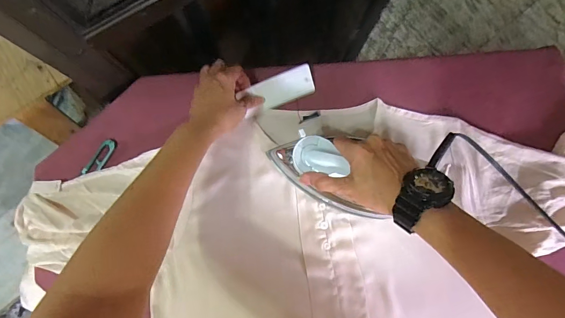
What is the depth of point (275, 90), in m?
0.515
